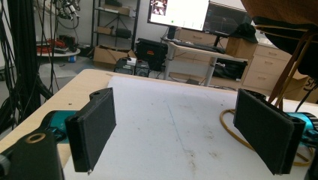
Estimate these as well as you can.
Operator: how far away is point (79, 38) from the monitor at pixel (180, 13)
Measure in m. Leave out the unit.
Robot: 2.15
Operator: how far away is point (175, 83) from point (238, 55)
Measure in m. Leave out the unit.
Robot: 1.36
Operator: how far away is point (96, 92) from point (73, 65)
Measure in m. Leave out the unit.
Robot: 2.73
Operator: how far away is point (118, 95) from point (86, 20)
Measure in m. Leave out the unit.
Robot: 3.13
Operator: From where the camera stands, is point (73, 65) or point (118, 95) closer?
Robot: point (118, 95)
